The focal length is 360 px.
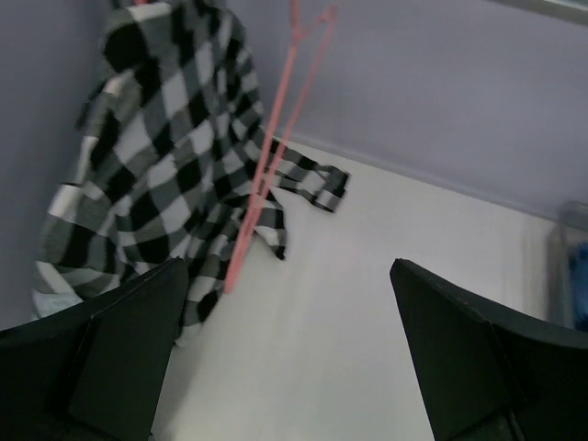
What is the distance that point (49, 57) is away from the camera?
1.094ft

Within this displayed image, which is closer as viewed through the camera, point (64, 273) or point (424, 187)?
point (64, 273)

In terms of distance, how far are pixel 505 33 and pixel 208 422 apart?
2.315 ft

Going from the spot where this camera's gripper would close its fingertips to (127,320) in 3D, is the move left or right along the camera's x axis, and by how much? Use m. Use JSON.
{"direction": "left", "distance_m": 0.044}

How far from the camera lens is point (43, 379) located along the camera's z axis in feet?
0.213

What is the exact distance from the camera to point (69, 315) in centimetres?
8.7

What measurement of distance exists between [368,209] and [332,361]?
31.0 cm

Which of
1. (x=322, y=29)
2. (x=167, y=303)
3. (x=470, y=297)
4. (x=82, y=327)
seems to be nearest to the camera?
(x=82, y=327)

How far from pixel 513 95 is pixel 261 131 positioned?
47.0 cm

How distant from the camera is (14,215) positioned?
0.353 meters

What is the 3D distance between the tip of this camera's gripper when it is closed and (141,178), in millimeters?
285

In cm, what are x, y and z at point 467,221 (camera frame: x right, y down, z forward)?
(35.6, -0.4, 73.8)

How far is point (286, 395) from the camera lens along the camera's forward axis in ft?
1.725

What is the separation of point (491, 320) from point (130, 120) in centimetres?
32.5

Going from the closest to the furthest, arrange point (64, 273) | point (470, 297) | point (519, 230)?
point (470, 297) < point (64, 273) < point (519, 230)

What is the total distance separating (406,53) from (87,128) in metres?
0.512

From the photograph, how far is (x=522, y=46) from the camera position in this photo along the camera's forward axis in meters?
0.528

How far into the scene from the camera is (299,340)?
0.570m

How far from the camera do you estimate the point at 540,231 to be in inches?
29.51

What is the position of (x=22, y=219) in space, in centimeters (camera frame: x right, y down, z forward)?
(-28.1, -0.5, 36.5)

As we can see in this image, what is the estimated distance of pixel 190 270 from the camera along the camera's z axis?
58.7 cm

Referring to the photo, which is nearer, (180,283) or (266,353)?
(180,283)

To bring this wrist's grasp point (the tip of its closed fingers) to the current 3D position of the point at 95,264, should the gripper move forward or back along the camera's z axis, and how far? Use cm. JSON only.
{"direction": "forward", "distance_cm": 18.7}

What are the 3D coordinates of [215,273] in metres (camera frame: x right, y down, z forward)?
(-0.125, 0.077, 0.561)

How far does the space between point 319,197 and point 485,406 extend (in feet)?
2.104

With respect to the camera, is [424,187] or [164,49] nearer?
[164,49]

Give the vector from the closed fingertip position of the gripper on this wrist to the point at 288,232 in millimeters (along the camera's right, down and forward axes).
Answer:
(-10, -2, 523)
